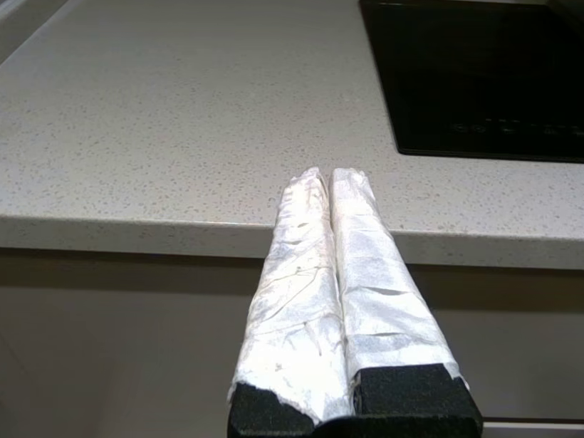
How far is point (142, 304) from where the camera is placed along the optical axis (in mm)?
495

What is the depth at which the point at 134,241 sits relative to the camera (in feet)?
1.290

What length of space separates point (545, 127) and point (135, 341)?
52.7cm

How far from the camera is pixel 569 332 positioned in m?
0.531

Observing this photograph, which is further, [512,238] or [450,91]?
[450,91]

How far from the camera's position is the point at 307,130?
48.5 cm

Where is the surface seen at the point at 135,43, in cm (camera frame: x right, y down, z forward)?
(-21.4, -24.0, 61.9)

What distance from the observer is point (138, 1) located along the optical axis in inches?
28.90

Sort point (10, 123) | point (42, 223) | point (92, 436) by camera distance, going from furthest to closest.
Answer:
point (92, 436) > point (10, 123) > point (42, 223)

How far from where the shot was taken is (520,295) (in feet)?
1.602

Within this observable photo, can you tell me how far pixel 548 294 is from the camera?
48.8 cm

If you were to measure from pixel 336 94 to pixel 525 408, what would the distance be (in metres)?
0.515

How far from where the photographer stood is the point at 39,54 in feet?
1.918

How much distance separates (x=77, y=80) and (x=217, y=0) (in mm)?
319

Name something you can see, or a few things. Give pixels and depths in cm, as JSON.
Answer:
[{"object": "speckled countertop", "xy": [124, 109], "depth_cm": 49.9}, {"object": "black induction hob", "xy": [508, 73], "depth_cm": 58.8}]

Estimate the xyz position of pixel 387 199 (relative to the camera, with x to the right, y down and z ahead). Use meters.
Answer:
(0.085, -0.018, 0.412)

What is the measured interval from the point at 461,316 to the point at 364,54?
0.362 m

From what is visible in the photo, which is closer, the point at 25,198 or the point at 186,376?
the point at 25,198
